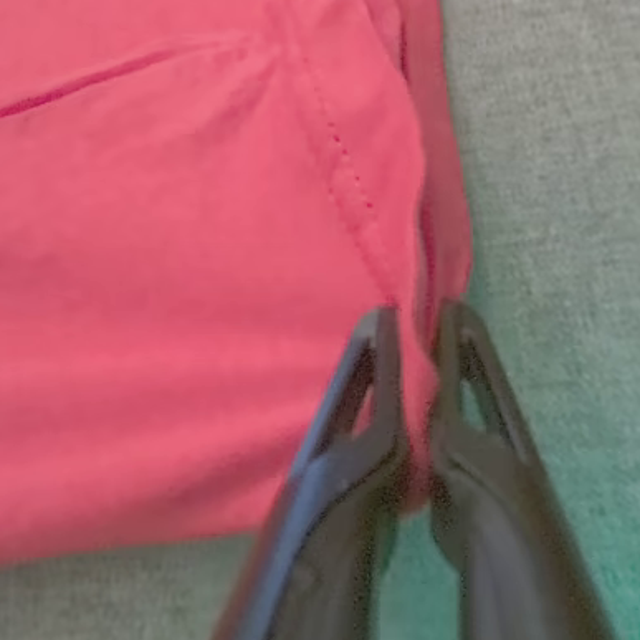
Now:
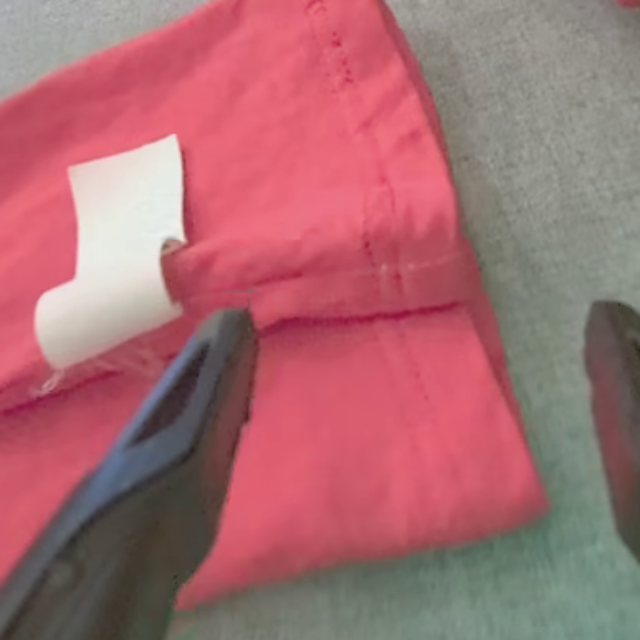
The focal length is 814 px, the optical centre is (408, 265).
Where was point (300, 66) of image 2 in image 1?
moved
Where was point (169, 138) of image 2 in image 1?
moved
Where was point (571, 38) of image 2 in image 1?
out of view
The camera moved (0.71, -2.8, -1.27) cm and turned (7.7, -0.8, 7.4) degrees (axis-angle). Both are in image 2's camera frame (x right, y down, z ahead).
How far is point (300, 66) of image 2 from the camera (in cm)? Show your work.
Match in image 1: it moved, so can't triangulate
Depth by eye ≈ 18.1 cm
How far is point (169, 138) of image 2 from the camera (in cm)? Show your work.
Match in image 1: it moved, so can't triangulate
Depth by eye ≈ 17.6 cm
